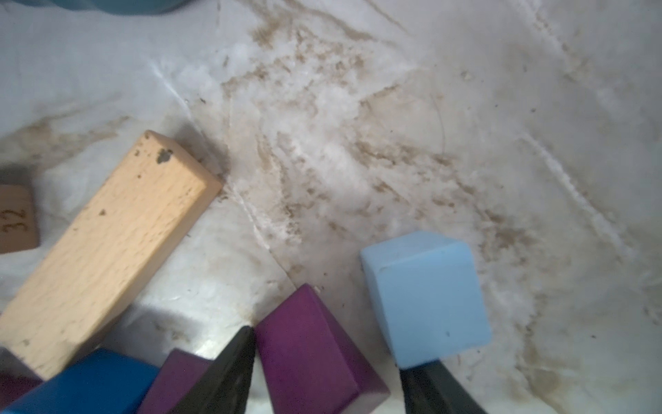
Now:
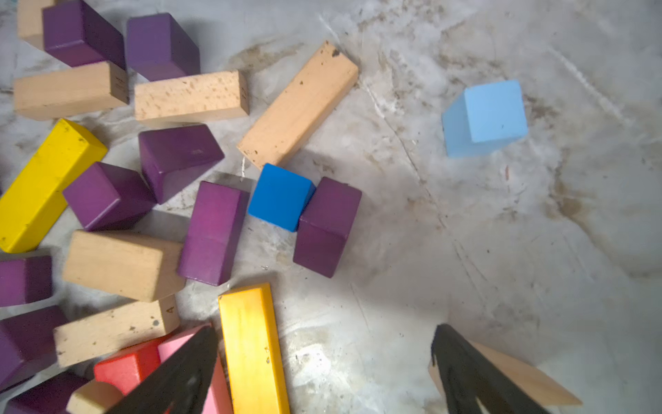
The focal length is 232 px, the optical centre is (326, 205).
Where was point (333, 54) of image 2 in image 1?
[159, 158]
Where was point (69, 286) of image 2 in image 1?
out of view
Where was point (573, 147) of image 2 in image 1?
[552, 293]
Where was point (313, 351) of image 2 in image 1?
out of view
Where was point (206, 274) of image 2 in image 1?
out of view
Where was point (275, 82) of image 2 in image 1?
[83, 187]
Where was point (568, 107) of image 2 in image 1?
[548, 230]
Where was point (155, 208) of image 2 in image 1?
out of view
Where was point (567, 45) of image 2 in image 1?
[550, 130]
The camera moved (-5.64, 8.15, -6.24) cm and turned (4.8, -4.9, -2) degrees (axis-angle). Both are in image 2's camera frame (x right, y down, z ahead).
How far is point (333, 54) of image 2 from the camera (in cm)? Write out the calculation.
In image 1: (159, 158)
Lens distortion: small, but non-square pixels can throw off triangulation
Depth ≈ 15.1 cm
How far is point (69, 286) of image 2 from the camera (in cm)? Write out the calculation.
In image 1: out of view, so can't triangulate
Depth ≈ 16.9 cm
